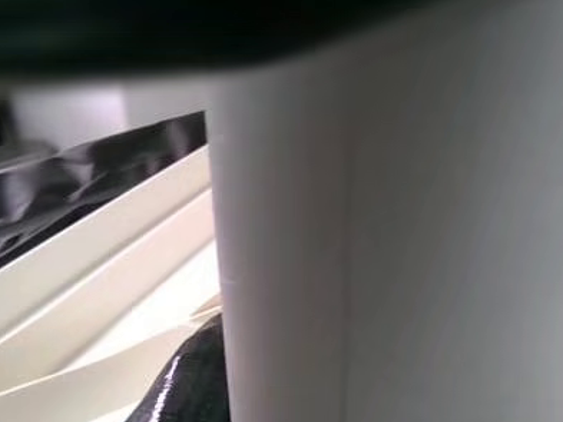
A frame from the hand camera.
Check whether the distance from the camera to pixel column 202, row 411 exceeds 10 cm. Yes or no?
No.
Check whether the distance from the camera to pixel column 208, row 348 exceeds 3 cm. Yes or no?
Yes.
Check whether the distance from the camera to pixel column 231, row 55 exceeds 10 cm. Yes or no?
No.
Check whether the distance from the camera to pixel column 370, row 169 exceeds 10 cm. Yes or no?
No.
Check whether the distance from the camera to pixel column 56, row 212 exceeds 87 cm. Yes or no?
No.
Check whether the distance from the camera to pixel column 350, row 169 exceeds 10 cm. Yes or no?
No.
